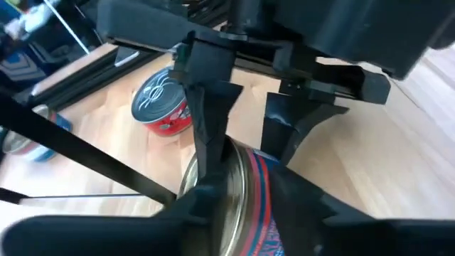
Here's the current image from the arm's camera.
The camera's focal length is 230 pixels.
Along the tool axis, the blue-and-red salmon can at pixel (19, 146) sits beyond the tool tip by 19.9 centimetres.
To be in line with the blue-and-red salmon can at pixel (19, 146), the fingertips should slide 30.9 centimetres to the left.
